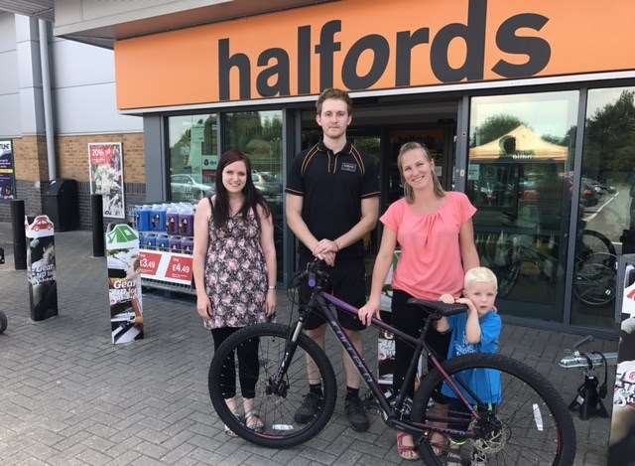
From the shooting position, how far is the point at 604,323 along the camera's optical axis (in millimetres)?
5172

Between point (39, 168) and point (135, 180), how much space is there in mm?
2940

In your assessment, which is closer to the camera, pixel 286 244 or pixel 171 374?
pixel 171 374

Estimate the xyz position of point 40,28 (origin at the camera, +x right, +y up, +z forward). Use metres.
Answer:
(-6.14, 4.53, 11.32)

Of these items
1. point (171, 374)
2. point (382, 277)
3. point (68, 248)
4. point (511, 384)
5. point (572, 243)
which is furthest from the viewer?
point (68, 248)

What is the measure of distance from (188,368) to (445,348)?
236 cm

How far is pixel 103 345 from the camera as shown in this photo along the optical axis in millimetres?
4836

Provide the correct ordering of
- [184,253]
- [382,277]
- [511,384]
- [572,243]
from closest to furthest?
[511,384] → [382,277] → [572,243] → [184,253]

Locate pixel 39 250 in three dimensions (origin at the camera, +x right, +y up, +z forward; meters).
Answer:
(-2.91, -0.19, 5.35)

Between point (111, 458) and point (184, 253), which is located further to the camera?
point (184, 253)

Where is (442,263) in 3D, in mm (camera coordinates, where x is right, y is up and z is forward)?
(676, -167, 2773)

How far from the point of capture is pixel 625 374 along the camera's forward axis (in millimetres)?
2734

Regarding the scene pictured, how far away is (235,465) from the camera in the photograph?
293 cm

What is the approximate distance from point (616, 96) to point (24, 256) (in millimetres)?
8418

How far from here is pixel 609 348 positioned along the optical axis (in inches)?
191

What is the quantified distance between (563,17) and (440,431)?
390 cm

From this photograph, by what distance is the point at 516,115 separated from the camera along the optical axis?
5.31 meters

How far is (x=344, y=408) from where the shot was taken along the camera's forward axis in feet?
11.5

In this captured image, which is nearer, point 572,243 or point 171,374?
point 171,374

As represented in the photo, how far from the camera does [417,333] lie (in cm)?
292

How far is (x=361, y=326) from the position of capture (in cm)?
321

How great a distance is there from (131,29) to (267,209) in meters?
5.29

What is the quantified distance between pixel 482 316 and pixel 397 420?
2.36 ft
